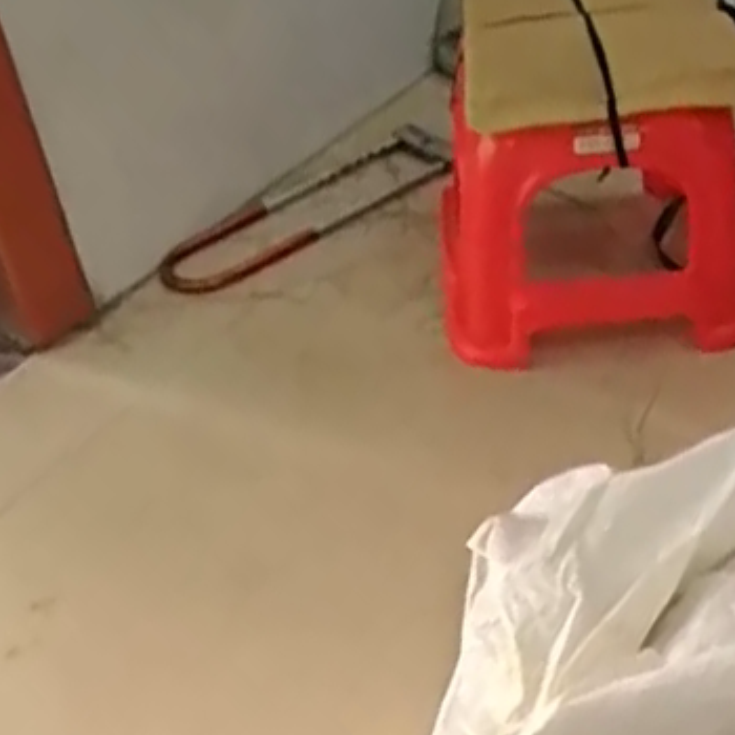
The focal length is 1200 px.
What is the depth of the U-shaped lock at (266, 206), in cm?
140.3
